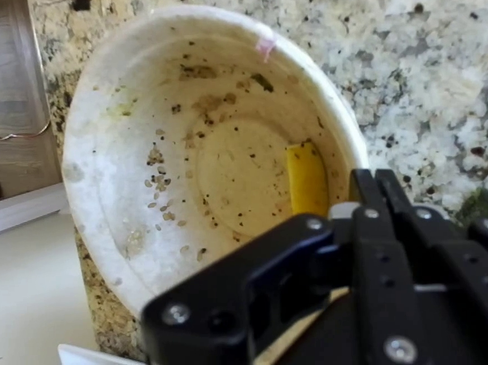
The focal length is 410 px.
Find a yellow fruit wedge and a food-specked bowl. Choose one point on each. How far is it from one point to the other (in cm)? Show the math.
Yellow fruit wedge: pixel (305, 165), depth: about 21.9 cm
Food-specked bowl: pixel (204, 93), depth: about 23.4 cm
Difference in the image plane: about 7.1 cm
Depth difference = 23.4 - 21.9 = 1.5 cm
Total distance = sqrt(difference in the image plane^2 + depth difference^2) = sqrt(7.1^2 + 1.5^2) = 7.3 cm
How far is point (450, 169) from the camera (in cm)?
22.6
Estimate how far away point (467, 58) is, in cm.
20.9
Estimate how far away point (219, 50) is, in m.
0.20
